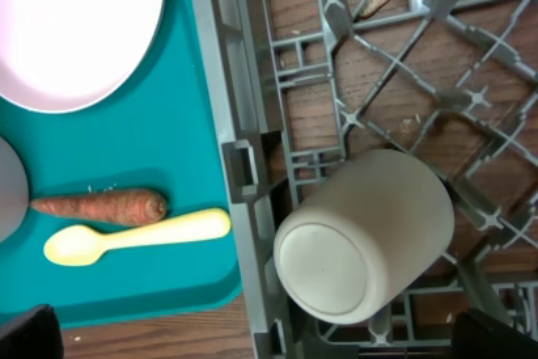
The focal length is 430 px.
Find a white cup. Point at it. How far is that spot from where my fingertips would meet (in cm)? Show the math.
Where the fingertips would meet: at (253, 329), depth ≈ 9.5 cm
White cup: at (364, 236), depth ≈ 17.1 cm
Ahead = object depth - fingertip depth = 17.1 - 9.5 = 7.6 cm
Right of the fingertips ≈ 4.5 cm
Down from the fingertips ≈ -0.9 cm
Total distance = √(ahead² + right² + down²) = √(7.6² + 4.5² + (-0.9)²) = 8.9 cm
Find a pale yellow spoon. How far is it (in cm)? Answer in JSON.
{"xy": [79, 245], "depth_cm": 33.6}
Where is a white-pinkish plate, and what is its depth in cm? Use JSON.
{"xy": [53, 0], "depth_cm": 31.8}
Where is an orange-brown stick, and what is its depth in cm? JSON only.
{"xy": [134, 207], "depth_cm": 30.4}
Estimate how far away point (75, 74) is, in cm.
32.2
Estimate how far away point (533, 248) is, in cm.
25.8
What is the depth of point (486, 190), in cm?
26.3
